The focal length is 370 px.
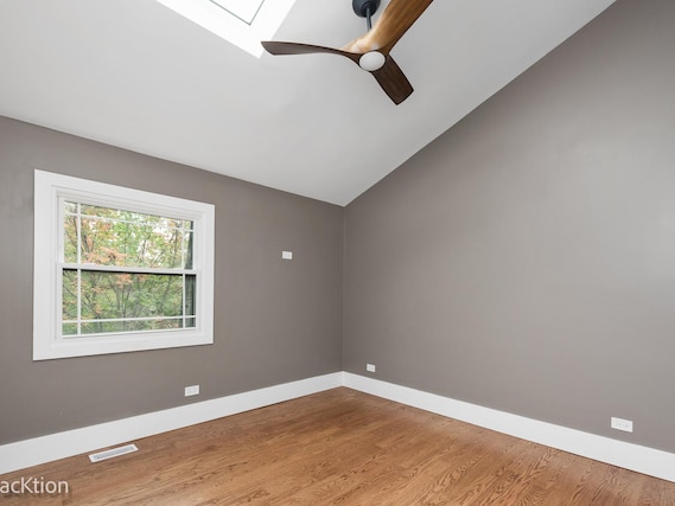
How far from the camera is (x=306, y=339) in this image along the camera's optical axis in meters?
4.38

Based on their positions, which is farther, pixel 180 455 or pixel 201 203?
pixel 201 203

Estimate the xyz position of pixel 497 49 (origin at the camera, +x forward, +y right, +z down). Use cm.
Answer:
(303, 133, -169)

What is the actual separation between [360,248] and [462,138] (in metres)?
1.75

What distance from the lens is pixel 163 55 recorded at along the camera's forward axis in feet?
7.91

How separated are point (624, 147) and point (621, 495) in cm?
241

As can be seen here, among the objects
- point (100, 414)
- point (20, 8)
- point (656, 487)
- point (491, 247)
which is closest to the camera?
point (20, 8)

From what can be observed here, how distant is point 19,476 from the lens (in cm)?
246

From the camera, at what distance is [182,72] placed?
2.56 m

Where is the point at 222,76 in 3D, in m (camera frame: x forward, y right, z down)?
(2.66, -0.82, -1.27)

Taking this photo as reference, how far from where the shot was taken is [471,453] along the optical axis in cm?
286

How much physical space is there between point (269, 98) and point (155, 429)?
2.92 metres

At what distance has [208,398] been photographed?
351 centimetres

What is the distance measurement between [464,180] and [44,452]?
408 centimetres

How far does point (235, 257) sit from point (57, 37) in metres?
2.15

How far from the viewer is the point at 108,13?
83.0 inches

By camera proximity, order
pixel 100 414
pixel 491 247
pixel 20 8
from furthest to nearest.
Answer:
pixel 491 247, pixel 100 414, pixel 20 8

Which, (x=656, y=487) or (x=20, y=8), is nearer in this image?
(x=20, y=8)

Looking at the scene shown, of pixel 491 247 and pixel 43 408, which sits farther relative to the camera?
pixel 491 247

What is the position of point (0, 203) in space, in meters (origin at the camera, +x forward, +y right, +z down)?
(2.54, -2.28, -0.34)

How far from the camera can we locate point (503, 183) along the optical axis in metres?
3.38

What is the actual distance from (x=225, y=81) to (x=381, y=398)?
3.54 m

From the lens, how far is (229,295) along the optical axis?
3708mm
